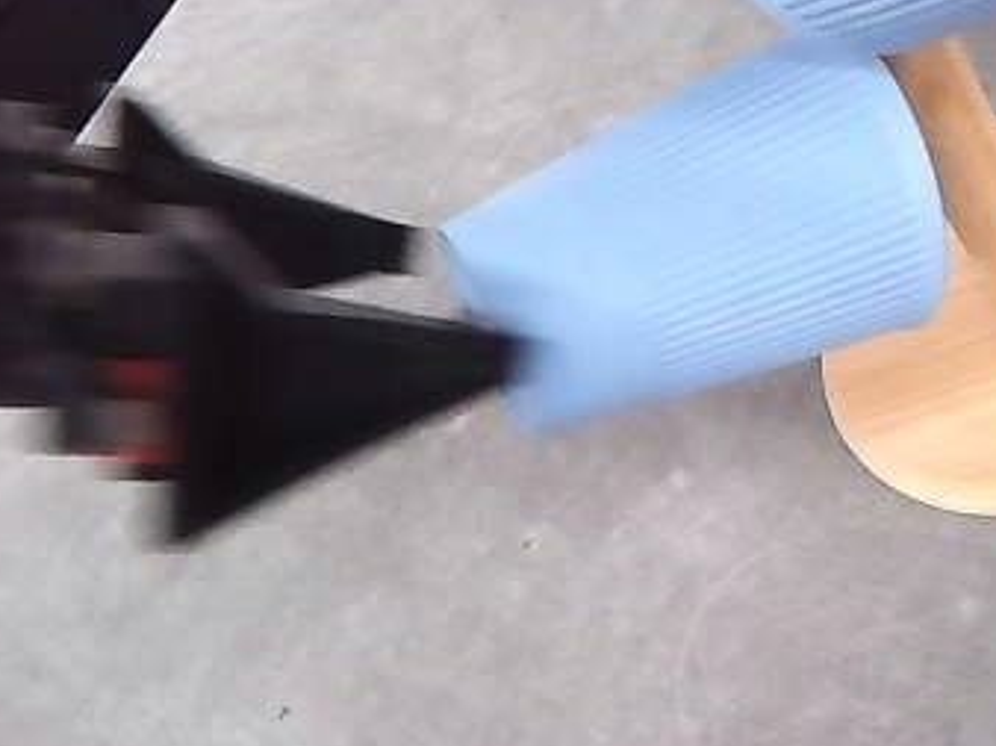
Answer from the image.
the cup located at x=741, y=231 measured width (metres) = 0.07
